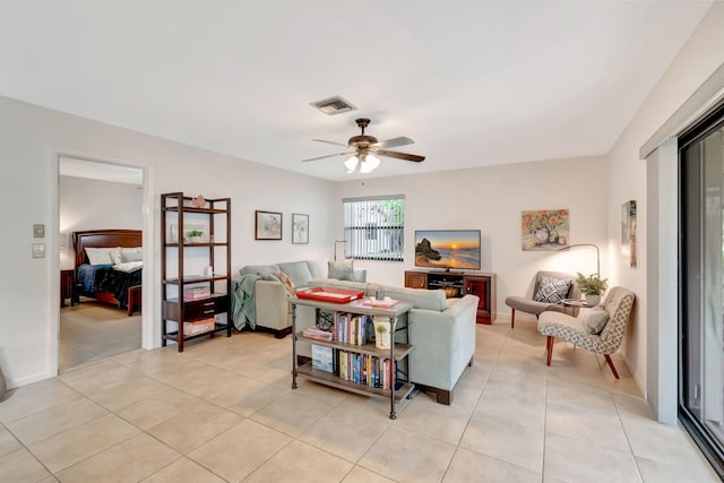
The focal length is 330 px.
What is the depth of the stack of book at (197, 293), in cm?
411.7
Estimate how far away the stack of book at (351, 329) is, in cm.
270.3
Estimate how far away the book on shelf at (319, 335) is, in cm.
284.8
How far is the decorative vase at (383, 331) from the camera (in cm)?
254.9
